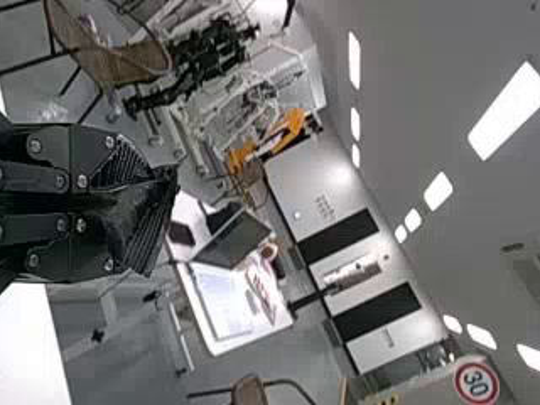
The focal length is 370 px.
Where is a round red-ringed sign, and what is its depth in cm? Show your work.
Position in the image: (478, 382)
Endpoints: (454, 383), (498, 383)
Apparent size = 498 − 454 = 44 px
True size ≈ 45.3 cm
Depth = focal length × true size / apparent size = 370 × 45.3 / 44 = 380.9 cm
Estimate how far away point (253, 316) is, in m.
1.440
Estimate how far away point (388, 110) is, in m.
5.398
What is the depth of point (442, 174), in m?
4.616
